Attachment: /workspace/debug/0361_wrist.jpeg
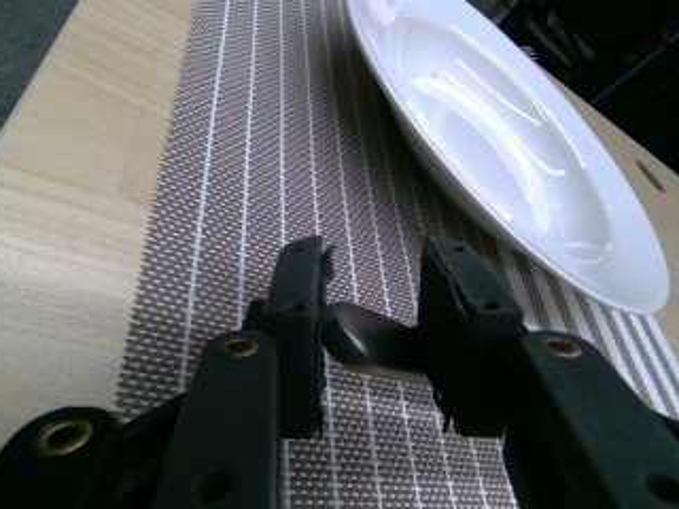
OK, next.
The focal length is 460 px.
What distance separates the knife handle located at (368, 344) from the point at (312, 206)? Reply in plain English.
Straight-line distance, the knife handle located at (368, 344) to the point at (312, 206): 7.2 cm.
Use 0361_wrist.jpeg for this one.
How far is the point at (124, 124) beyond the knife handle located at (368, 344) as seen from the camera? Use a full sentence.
The offset in depth of the point at (124, 124) relative to the knife handle located at (368, 344) is 3.3 cm.
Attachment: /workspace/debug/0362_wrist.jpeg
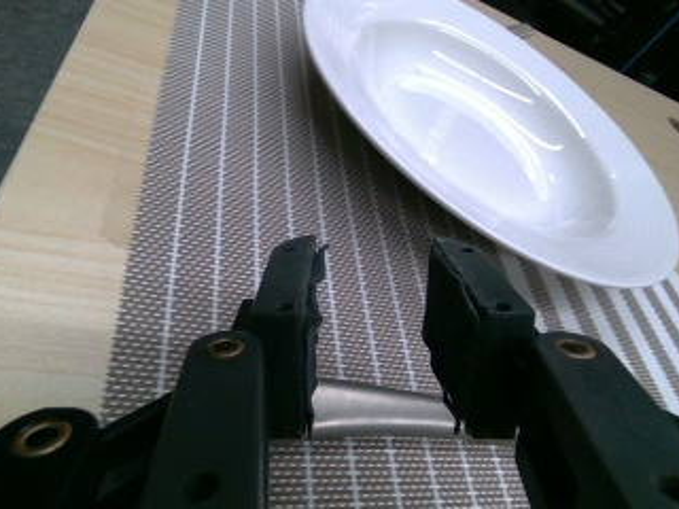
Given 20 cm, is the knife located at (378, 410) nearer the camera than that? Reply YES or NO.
YES
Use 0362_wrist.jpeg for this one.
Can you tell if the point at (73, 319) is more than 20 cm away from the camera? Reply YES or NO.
NO
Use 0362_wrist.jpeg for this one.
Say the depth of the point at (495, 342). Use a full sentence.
Measured from the camera, the point at (495, 342) is 7.5 cm away.
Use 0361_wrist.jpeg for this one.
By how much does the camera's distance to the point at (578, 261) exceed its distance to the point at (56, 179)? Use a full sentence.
Subtracting the depth of the point at (56, 179) from that of the point at (578, 261) gives 10.5 cm.
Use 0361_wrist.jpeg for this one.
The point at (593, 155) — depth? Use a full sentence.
The camera is separated from the point at (593, 155) by 28.5 cm.
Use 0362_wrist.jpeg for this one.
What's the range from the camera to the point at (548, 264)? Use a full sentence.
The range from the camera to the point at (548, 264) is 15.6 cm.
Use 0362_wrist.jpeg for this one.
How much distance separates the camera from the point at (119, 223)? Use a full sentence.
From the lens, the point at (119, 223) is about 13.7 cm away.
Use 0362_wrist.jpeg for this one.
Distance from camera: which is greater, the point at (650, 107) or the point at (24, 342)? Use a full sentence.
Comparing the point at (650, 107) with the point at (24, 342), the object at greater depth is the point at (650, 107).
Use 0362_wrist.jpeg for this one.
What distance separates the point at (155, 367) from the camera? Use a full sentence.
From the lens, the point at (155, 367) is about 11.7 cm away.
